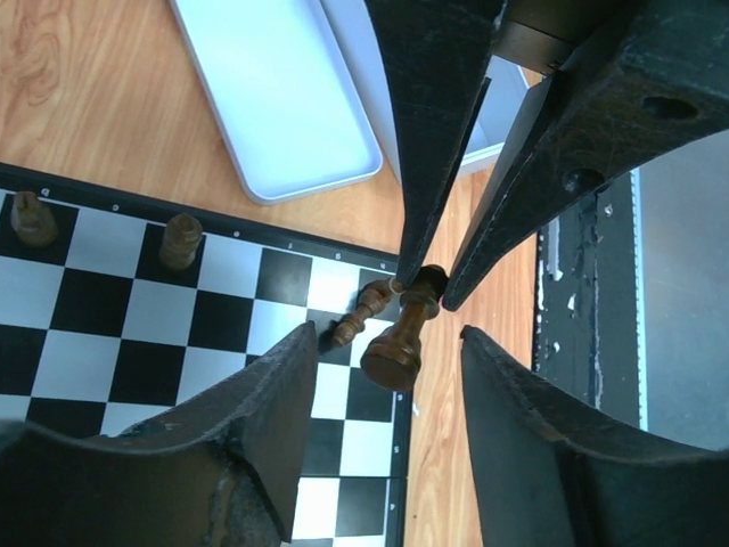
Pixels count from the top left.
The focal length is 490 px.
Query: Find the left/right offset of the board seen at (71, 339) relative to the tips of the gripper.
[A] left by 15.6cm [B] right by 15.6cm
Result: [A] left by 15.6cm
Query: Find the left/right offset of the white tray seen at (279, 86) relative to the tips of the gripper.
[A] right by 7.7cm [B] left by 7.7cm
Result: [B] left by 7.7cm
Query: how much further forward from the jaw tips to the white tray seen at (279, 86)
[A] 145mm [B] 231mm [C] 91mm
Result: [B] 231mm
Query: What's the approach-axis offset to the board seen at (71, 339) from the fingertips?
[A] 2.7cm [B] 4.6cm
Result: [B] 4.6cm
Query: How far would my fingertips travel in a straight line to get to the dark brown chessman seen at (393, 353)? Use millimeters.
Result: 8mm.
